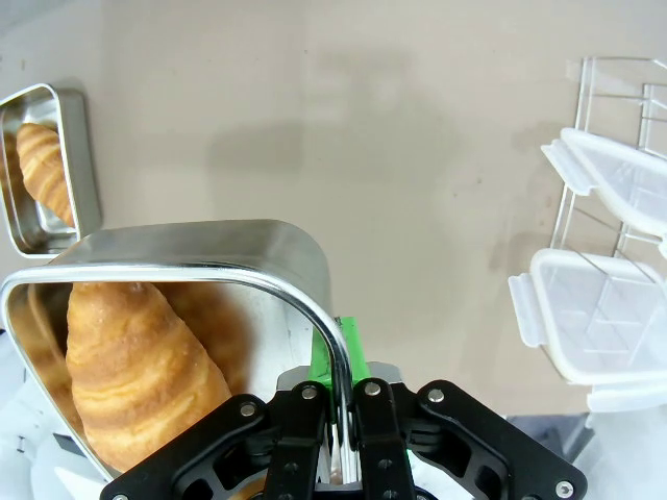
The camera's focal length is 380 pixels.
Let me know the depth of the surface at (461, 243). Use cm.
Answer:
36 cm.
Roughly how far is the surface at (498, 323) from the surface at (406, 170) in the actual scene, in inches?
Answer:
8 in.
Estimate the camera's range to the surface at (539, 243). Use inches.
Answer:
14 in.
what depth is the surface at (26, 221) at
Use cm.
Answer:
35 cm.
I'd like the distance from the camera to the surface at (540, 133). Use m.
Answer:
0.31 m.
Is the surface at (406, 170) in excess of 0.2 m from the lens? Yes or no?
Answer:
Yes.
